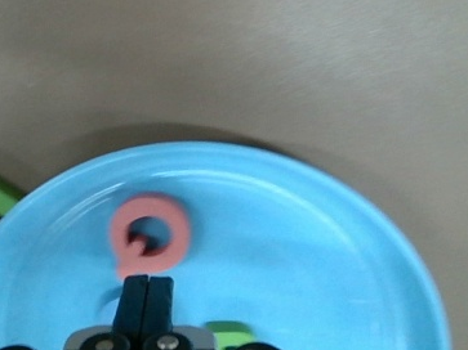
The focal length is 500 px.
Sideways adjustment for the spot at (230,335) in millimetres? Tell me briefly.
32 mm right, more or less.
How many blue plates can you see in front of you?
Just one
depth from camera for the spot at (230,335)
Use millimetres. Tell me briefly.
It's about 208 mm away.
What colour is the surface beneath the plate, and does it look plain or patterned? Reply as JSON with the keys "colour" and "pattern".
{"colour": "greyish brown", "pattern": "plain"}
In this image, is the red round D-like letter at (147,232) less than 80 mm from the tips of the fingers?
Yes
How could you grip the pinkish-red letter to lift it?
Pinch the ring's outer sides gently
